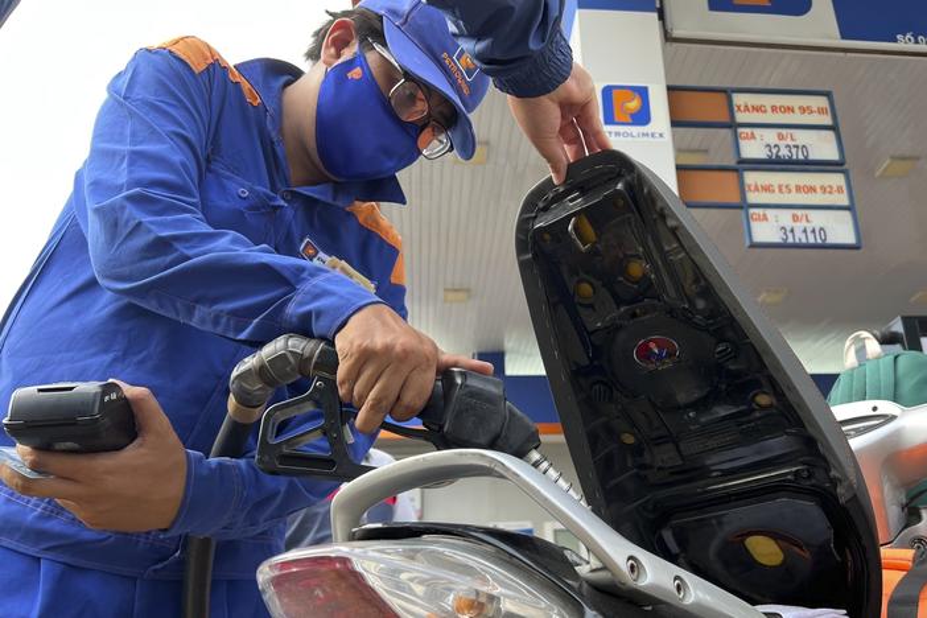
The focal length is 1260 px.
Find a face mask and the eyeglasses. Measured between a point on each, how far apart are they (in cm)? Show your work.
Face mask: at (361, 126), depth ≈ 137.4 cm
Eyeglasses: at (416, 110), depth ≈ 137.7 cm
Difference in the image plane ≈ 6.3 cm
Depth difference = 137.7 − 137.4 = 0.3 cm
Distance = √(difference in the image plane² + depth difference²) = √(6.3² + 0.3²) = 6.3 cm
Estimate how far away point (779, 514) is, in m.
1.040
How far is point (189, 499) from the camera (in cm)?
107.5
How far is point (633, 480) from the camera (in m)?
1.086
